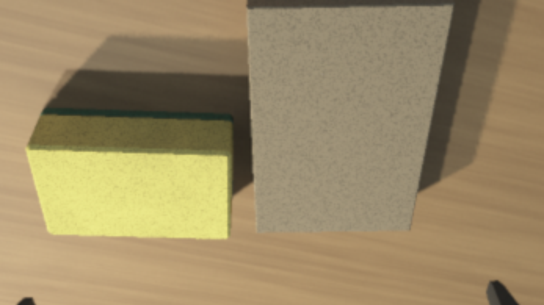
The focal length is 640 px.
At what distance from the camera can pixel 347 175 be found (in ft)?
1.205

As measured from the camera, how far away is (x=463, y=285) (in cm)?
48.1

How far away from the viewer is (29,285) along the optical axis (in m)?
0.477

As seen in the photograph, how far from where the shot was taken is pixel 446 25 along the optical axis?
0.994 feet

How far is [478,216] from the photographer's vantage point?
16.95 inches

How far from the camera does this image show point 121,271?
466 millimetres

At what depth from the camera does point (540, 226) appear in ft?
1.434
